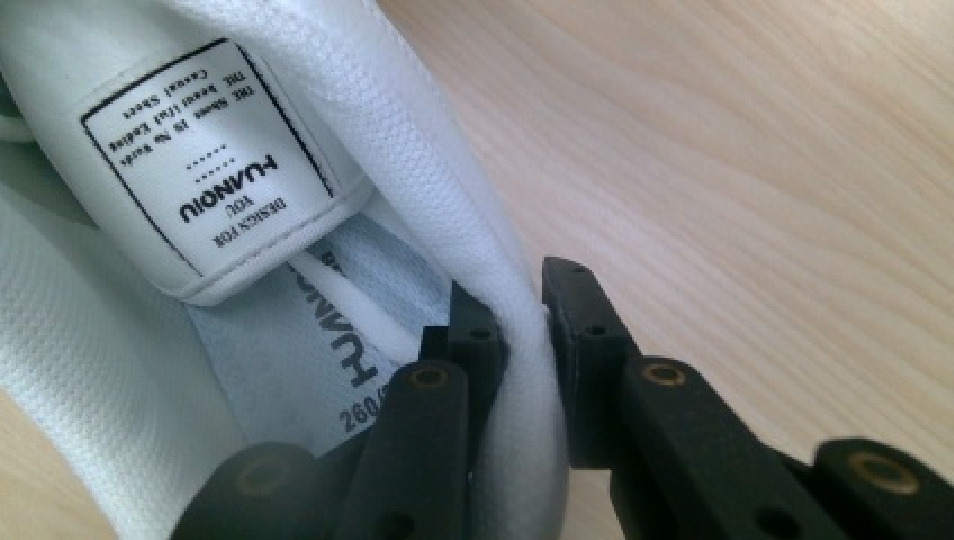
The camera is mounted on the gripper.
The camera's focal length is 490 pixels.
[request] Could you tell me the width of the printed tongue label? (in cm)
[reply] 5 cm.
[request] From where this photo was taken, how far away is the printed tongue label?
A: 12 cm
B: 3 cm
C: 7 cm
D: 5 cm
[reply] A
